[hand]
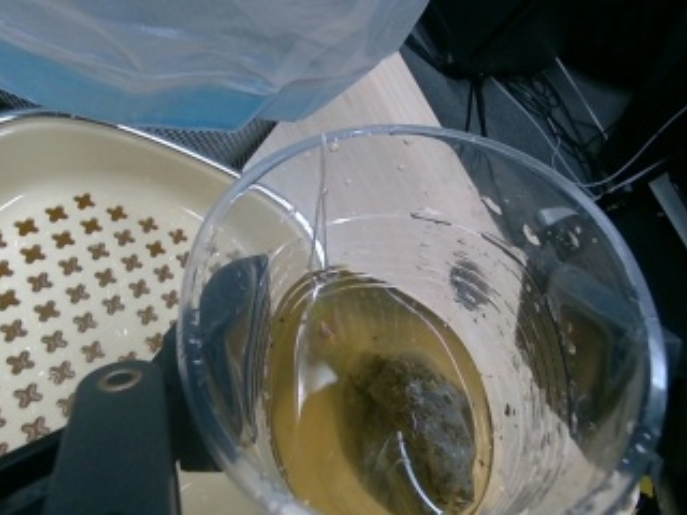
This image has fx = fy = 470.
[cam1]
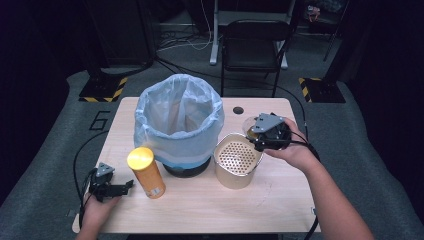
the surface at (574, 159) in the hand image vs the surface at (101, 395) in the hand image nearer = The surface at (101, 395) in the hand image
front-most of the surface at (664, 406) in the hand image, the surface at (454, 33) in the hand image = The surface at (664, 406) in the hand image
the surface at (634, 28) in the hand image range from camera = 1.9 m
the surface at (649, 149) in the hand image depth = 1.9 m
